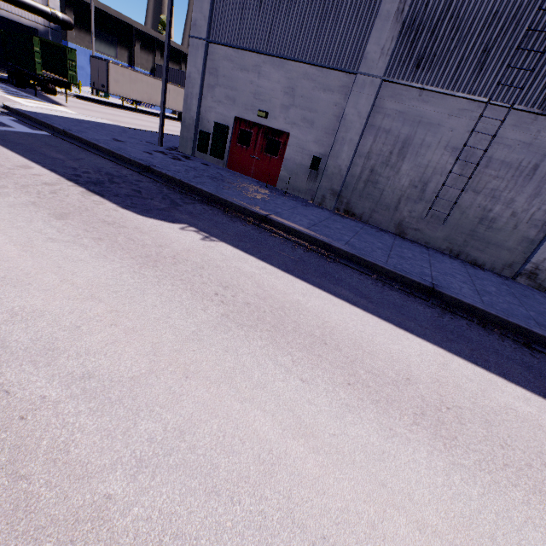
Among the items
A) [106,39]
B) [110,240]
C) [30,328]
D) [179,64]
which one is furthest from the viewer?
[179,64]

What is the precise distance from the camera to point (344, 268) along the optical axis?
7.15 metres

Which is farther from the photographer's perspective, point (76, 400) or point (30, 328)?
point (30, 328)

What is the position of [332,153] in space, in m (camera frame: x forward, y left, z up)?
(11.19, -2.43, 4.88)

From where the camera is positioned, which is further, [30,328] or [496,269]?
[496,269]

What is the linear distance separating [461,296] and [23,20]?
133ft

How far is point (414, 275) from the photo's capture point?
7.29 m

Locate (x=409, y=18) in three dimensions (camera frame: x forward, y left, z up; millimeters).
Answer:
(9031, -4530, 8424)

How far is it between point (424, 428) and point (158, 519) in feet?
9.85

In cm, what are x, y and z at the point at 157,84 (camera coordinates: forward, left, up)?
(3119, 1321, 2159)

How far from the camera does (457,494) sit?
2.73 metres

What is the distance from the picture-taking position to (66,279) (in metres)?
3.92

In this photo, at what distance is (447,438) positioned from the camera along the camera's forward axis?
3.29 m

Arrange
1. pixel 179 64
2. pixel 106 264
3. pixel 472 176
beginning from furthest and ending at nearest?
pixel 179 64 > pixel 472 176 > pixel 106 264

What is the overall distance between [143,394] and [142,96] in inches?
1457

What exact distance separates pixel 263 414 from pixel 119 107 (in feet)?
125

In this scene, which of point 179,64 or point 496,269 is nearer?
point 496,269

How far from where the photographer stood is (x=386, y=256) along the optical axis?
321 inches

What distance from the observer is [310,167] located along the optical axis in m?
11.8

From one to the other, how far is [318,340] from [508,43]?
1096 cm

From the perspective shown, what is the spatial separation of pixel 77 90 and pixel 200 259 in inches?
1783

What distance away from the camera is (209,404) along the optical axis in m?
2.85

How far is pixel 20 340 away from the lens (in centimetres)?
290
